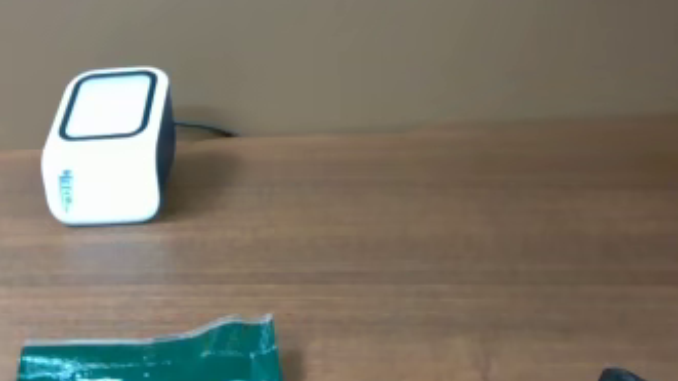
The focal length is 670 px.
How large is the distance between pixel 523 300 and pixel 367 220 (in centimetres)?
13.0

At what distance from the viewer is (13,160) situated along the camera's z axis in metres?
0.62

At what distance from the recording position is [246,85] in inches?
24.26

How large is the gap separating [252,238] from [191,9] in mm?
233

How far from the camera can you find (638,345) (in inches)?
14.67

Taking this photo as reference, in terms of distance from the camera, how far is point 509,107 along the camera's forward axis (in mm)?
632

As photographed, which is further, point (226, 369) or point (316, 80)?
point (316, 80)

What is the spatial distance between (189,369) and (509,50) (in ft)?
1.35

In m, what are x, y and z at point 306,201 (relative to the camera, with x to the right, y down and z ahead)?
(-0.027, 0.008, 0.523)

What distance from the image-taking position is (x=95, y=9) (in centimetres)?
57.7

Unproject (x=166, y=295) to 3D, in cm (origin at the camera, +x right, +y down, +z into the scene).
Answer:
(-11.1, 6.8, 42.2)

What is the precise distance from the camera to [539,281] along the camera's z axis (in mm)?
423

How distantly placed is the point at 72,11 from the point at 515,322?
455 mm

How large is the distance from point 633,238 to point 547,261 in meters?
0.07

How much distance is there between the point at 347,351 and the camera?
374mm

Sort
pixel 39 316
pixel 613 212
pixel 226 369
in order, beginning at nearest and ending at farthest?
pixel 226 369 → pixel 39 316 → pixel 613 212

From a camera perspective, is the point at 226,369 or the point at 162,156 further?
the point at 162,156

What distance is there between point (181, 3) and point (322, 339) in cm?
34.4

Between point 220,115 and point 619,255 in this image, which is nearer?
point 619,255

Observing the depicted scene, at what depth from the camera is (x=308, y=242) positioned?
18.60 inches

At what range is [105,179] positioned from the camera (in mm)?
484

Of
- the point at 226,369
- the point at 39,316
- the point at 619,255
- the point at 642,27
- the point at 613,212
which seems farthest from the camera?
the point at 642,27

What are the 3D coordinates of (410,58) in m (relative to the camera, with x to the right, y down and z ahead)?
(0.063, -0.120, 0.607)
